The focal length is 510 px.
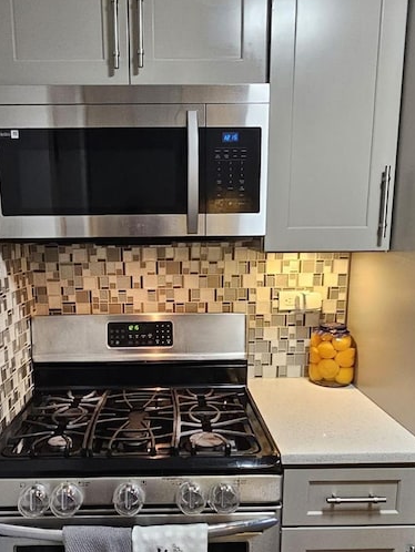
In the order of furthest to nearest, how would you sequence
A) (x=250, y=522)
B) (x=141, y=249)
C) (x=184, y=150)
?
(x=141, y=249)
(x=184, y=150)
(x=250, y=522)

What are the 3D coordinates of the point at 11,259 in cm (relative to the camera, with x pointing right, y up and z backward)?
(-64, 5, -165)

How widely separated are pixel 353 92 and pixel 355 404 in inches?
38.8

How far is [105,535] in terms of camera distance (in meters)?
1.23

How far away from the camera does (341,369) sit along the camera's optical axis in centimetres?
189

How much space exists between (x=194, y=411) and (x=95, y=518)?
0.50m

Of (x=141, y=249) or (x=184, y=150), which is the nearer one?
(x=184, y=150)

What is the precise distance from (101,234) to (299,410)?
2.80 ft

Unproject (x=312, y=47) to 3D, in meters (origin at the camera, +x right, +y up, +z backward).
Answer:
(0.30, 0.65, -1.57)

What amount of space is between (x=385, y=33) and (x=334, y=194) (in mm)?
460

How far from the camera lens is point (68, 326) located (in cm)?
184

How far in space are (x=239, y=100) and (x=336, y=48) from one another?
0.32 metres

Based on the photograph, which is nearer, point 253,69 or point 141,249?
point 253,69

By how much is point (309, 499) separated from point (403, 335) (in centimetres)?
57

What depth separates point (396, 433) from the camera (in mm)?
1486

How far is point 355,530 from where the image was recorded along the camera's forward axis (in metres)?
1.37

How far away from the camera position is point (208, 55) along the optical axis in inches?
60.9

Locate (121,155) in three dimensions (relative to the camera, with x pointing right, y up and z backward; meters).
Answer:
(-0.26, 0.35, -1.53)

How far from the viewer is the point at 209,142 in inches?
60.4

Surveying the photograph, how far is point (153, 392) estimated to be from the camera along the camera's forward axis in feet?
6.00

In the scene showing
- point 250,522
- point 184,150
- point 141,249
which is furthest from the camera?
point 141,249

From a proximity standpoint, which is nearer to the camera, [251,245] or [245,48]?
[245,48]

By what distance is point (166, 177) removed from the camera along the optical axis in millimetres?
1545
